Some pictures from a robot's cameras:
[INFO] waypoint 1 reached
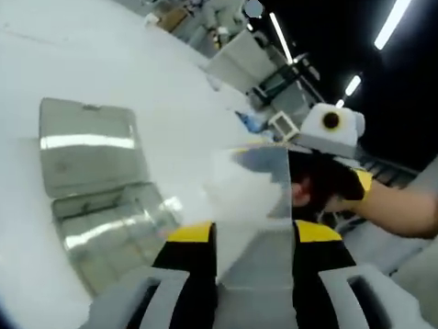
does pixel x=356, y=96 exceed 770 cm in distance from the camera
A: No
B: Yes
A
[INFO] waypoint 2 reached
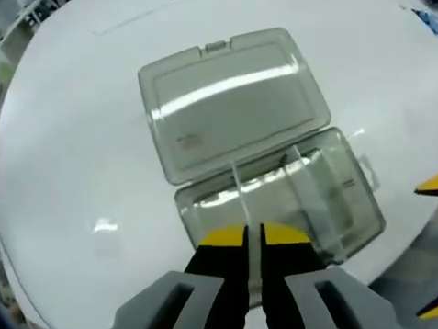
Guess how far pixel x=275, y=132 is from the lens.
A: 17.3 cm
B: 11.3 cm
A
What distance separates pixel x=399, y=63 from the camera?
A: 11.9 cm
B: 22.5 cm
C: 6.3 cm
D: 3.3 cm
B
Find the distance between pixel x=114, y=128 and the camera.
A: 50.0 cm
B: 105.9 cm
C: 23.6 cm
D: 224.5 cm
C
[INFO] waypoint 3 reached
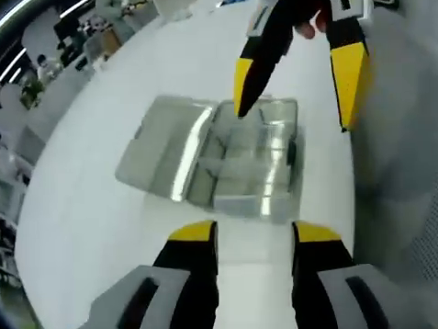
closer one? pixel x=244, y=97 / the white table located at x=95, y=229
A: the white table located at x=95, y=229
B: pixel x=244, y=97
B
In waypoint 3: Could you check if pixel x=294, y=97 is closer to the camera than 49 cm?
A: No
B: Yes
B
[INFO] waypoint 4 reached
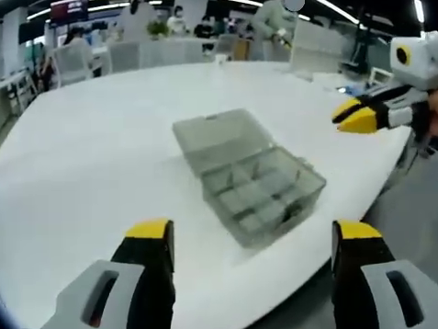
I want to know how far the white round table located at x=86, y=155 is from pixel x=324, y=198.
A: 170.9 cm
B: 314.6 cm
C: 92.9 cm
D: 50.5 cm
D
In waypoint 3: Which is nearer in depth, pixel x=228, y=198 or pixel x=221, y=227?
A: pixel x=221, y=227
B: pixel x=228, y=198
B
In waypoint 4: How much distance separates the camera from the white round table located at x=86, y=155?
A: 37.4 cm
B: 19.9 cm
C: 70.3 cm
A
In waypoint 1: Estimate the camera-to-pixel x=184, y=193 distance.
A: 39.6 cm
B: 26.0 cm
A
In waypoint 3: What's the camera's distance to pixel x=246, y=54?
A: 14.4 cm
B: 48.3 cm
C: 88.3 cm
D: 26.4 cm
A
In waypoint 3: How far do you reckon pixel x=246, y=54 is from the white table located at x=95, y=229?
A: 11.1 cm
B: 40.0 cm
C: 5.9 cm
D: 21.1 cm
B
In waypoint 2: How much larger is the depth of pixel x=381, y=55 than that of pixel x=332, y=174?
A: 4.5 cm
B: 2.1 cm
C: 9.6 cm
A
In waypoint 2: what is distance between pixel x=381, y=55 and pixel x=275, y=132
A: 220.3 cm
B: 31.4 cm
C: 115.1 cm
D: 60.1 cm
B
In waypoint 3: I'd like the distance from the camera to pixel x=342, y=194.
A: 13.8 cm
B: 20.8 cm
B
